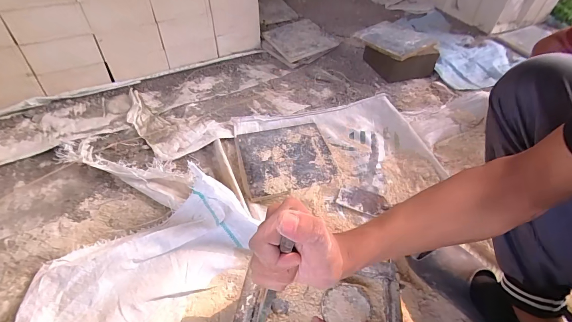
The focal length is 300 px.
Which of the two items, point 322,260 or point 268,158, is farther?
point 268,158

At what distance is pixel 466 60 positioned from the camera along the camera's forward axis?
4.132 ft

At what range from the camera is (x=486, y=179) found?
312 mm

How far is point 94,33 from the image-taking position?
90.3 cm

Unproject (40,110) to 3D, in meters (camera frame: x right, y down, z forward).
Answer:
(-0.762, -0.156, 0.920)

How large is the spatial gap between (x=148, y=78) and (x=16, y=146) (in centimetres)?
43.1

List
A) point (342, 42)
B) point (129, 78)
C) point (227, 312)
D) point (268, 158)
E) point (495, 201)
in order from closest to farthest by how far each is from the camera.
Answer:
point (495, 201) → point (227, 312) → point (268, 158) → point (129, 78) → point (342, 42)

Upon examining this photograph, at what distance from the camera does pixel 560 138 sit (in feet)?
0.857

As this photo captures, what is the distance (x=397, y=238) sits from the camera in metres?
0.287

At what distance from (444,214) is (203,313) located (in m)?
0.452

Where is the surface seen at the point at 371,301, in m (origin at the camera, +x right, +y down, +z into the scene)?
(0.132, 0.218, 0.459)

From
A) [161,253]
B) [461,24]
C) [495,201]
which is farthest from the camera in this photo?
[461,24]

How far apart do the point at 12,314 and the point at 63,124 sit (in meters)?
0.531

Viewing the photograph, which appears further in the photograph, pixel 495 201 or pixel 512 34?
pixel 512 34

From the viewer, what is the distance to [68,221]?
675 millimetres

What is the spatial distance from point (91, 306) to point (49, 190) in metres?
0.350

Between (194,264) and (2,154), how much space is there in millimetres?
654

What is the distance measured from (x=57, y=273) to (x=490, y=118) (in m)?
0.794

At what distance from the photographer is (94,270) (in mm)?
559

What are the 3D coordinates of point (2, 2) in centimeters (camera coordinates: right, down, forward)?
(-72.6, -40.6, 75.9)

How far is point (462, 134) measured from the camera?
91.1 centimetres

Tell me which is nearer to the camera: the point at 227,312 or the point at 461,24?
the point at 227,312

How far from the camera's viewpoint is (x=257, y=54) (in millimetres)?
1236
